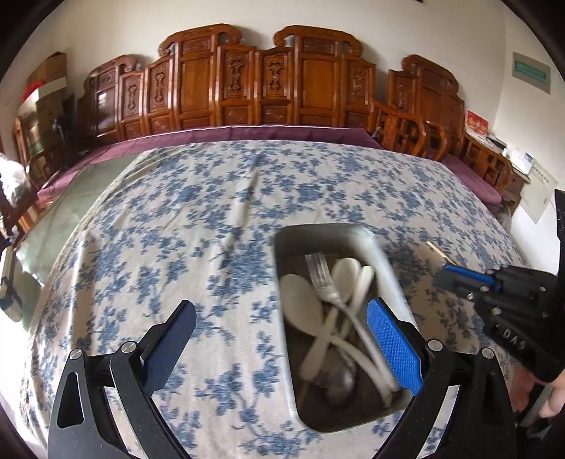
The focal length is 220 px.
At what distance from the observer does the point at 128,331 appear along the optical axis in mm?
188

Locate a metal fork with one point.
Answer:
(323,282)

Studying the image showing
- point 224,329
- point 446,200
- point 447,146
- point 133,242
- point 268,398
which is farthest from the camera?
point 447,146

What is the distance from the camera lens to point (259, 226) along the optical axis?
1.047 feet

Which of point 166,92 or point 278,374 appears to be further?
point 166,92

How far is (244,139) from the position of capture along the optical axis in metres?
0.884

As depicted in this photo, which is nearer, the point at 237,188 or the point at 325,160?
the point at 237,188

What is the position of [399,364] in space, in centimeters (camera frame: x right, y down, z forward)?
(4.8, 5.0, 6.8)

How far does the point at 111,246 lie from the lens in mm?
275

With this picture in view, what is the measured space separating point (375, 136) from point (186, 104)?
3.560 feet

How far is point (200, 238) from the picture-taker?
29.8 centimetres

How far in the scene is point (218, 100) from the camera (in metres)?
0.997

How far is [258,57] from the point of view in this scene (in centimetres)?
87.7

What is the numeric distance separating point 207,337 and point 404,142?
98.9 centimetres

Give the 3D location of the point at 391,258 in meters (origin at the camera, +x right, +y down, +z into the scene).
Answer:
(0.158, 0.027, 0.285)

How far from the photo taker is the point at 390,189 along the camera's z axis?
0.426 metres

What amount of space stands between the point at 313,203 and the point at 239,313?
0.227 m

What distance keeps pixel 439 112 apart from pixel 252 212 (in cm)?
154.4

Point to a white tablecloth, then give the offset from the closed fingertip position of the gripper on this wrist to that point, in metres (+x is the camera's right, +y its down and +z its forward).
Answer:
(184, 219), offset (-0.158, -0.069, 0.195)
